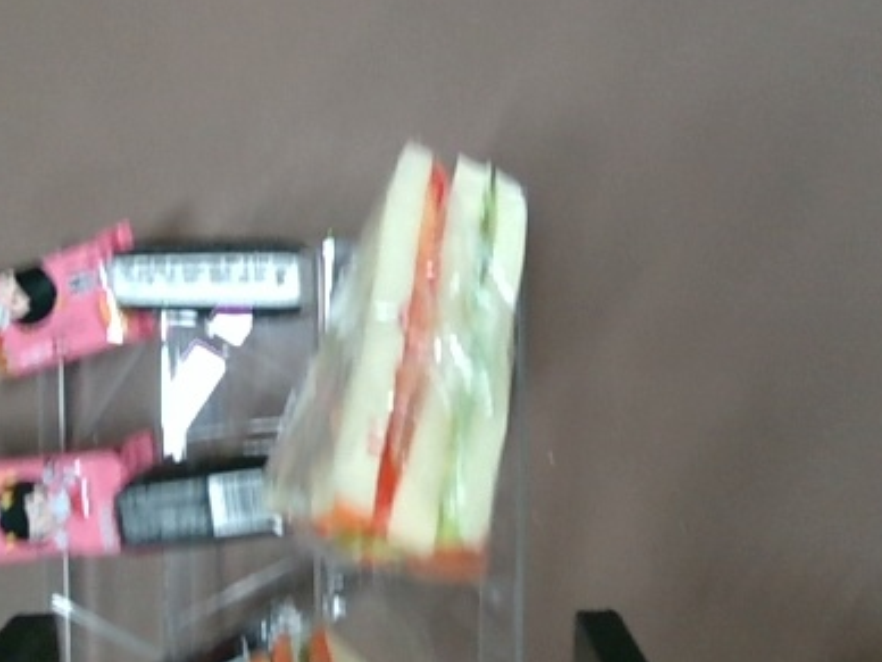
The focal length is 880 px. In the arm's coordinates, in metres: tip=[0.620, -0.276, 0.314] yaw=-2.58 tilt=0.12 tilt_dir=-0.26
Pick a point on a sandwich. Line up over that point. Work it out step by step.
Sandwich: pixel (387, 453)
Where the gripper would land: (366, 517)
Offset right in the picture ≈ 0.005 m
Offset up in the picture ≈ 0.014 m
Picture right, in the arm's axes = (cos(yaw), sin(yaw)) = (cos(-2.58), sin(-2.58)) = (-0.846, -0.533)
Picture up, in the arm's axes = (-sin(yaw), cos(yaw)) = (0.533, -0.846)
Move = offset right × picture right + offset up × picture up = 0.005 × (-0.846, -0.533) + 0.014 × (0.533, -0.846) = (0.003, -0.015) m
New position = tip + move = (0.620, -0.276) + (0.003, -0.015) = (0.623, -0.291) m
Distance to move = √(0.003² + (-0.015)²) = 0.015 m
Lined up to begin with (within 0.02 m)? 0.015 < 0.02, so yes
